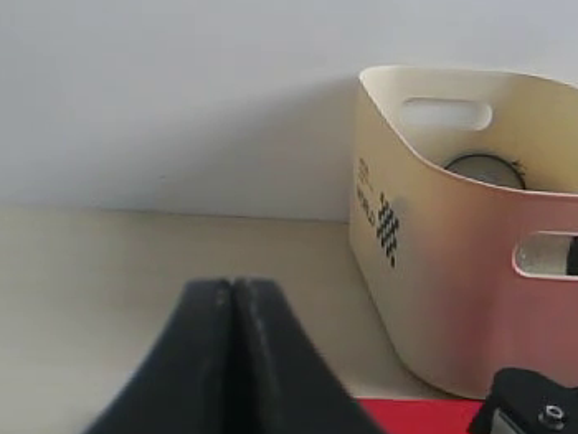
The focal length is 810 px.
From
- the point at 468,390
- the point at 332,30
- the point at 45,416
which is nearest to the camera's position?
the point at 45,416

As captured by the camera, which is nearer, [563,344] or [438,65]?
[563,344]

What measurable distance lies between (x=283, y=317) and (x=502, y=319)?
0.393 meters

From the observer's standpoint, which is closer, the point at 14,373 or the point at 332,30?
the point at 14,373

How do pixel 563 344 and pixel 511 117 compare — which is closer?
pixel 563 344

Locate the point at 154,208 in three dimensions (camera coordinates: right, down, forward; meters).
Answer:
(-0.115, -0.007, 0.691)

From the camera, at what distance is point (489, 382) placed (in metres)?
0.499

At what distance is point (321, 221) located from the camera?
0.707m

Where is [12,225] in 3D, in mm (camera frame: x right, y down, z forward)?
(-224, 7, 651)

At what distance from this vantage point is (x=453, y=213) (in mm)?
458

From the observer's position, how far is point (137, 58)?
24.49 inches

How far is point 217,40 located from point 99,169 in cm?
14.9

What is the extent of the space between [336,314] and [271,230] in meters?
0.130

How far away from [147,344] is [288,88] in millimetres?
237

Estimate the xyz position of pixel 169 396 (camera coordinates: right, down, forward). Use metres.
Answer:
(-0.012, 0.018, 0.085)

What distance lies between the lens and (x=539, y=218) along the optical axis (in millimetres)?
443

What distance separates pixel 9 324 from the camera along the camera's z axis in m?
0.530

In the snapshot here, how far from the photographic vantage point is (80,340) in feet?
1.712

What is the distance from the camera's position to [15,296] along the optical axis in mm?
560

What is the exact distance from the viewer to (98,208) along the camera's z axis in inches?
27.13

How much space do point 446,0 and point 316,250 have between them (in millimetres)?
220

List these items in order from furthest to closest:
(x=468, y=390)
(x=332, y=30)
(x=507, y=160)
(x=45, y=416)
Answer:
(x=507, y=160), (x=332, y=30), (x=468, y=390), (x=45, y=416)

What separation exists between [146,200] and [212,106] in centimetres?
10.3
